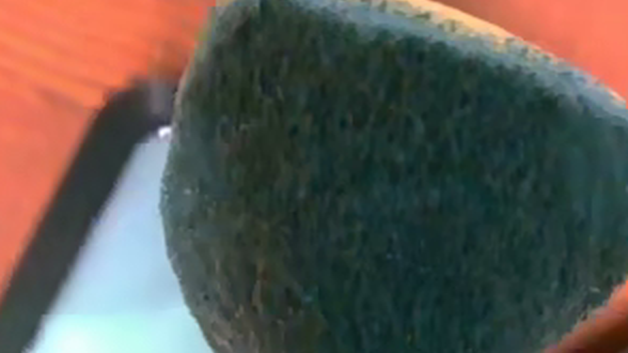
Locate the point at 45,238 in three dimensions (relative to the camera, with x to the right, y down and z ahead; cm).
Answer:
(-10.7, 2.5, 28.4)

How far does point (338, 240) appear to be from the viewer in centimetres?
7.0

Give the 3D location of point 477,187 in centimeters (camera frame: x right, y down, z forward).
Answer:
(1.7, 0.1, 6.9)

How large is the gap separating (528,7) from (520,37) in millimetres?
17

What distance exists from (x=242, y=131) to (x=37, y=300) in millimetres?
234

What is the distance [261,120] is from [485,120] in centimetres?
2.3

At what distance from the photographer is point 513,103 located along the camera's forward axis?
0.228 ft

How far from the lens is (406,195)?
69 mm

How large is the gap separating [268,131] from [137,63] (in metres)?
0.253

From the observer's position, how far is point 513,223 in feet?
0.228

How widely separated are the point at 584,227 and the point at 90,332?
0.793 feet

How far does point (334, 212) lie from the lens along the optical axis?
2.74 inches

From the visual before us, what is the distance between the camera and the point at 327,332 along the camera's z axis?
70mm

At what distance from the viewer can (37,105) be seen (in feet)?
0.988

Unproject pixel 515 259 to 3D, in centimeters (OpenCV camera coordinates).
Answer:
(2.1, 0.9, 7.0)

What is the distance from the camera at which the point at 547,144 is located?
0.070 metres

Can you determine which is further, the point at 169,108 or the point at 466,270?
the point at 169,108

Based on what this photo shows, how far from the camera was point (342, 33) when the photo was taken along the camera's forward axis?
0.227 feet
